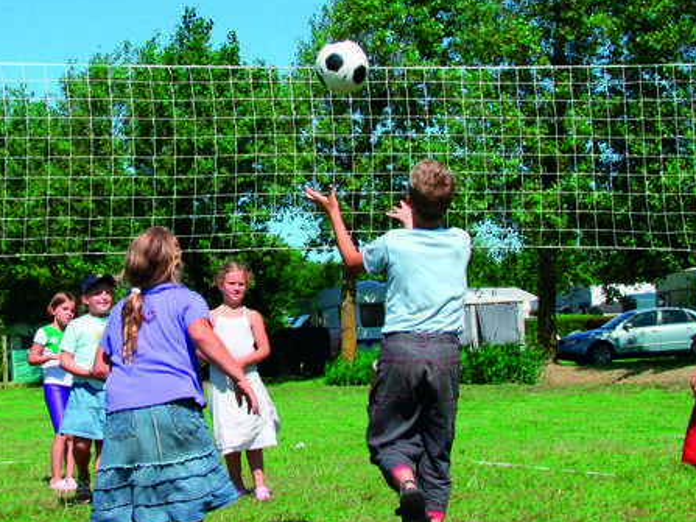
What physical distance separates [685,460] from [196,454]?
6.32ft

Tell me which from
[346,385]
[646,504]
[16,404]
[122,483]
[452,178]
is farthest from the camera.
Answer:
[346,385]

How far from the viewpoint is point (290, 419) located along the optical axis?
611 inches

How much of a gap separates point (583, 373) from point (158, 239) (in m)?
23.1

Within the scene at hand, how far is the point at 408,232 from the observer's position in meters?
5.56

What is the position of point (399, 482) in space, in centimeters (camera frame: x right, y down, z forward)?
(21, 93, 537)

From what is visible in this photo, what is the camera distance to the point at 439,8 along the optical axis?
30581 mm

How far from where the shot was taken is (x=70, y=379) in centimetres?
821

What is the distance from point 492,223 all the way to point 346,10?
32.4ft

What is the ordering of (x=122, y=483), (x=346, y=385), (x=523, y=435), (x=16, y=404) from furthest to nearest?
1. (x=346, y=385)
2. (x=16, y=404)
3. (x=523, y=435)
4. (x=122, y=483)

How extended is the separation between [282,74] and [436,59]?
20.2 metres

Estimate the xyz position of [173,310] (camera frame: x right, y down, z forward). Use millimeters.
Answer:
(-690, 198, 4878)

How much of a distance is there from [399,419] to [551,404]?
1370cm

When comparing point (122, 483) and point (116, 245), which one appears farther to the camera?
point (116, 245)

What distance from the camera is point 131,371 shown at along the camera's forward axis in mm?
4889

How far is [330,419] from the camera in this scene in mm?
15294

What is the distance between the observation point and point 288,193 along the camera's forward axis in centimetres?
1640

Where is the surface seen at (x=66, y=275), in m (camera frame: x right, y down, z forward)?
(-7.65, 0.40, 33.16)

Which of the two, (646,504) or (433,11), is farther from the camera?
(433,11)

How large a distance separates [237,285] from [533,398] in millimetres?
13829

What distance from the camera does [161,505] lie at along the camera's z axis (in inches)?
186

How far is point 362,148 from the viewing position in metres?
18.7

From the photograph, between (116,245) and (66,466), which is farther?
(116,245)
